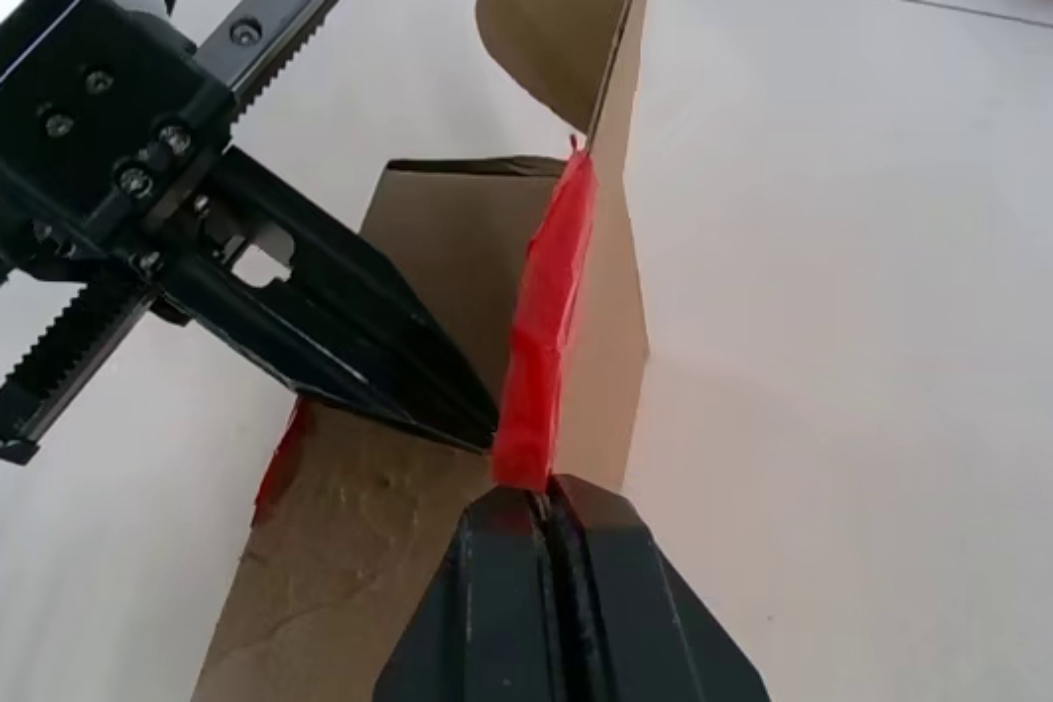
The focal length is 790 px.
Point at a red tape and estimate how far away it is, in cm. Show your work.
Position in the image: (544, 332)
Endpoints: (517, 487), (570, 156)
Apparent size = sqrt((570 - 517)^2 + (487 - 156)^2) = 335 px
Actual size ≈ 4.4 cm
Depth = focal length * actual size / apparent size = 790 * 4.4 / 335 = 10.4 cm
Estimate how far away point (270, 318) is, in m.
0.145
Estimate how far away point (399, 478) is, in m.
0.157
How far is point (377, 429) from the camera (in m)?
0.162
